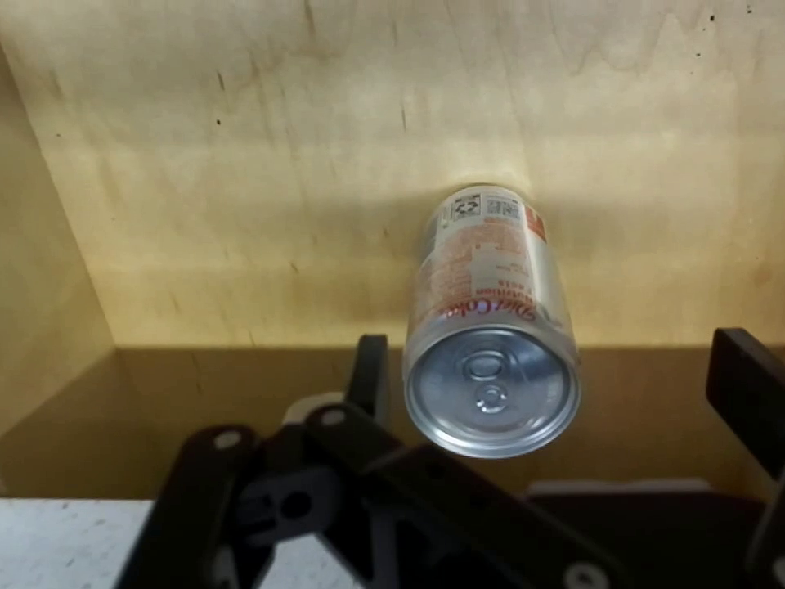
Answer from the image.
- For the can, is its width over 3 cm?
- Yep
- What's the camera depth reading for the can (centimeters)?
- 18.3 cm
